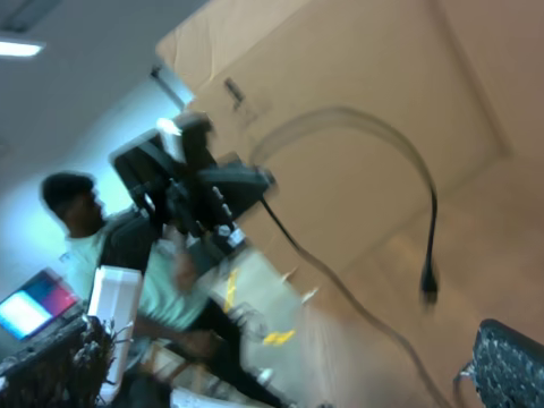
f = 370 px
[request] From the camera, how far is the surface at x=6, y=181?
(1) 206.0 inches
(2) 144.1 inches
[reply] 2
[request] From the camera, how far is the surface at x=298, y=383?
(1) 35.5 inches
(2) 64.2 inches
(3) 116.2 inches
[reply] 1
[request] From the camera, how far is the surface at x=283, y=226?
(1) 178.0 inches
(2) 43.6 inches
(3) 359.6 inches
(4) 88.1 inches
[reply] 2
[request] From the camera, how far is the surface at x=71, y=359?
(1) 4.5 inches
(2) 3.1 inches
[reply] 2
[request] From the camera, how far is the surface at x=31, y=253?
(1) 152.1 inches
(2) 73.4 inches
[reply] 1
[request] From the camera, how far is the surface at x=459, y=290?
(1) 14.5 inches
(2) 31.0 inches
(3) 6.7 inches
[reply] 2
